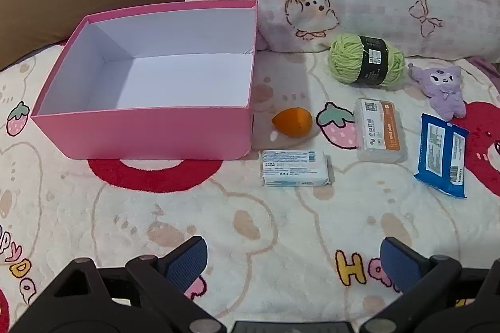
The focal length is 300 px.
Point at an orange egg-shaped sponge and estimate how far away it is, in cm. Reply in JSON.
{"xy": [292, 121], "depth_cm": 38.6}
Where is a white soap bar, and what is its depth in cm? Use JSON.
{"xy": [284, 168], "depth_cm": 36.3}
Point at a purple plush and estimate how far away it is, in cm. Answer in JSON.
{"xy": [439, 83], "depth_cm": 44.4}
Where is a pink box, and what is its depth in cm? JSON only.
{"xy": [150, 81], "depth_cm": 42.4}
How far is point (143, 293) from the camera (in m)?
0.07
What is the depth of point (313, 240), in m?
0.34
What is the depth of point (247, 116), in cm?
29.9
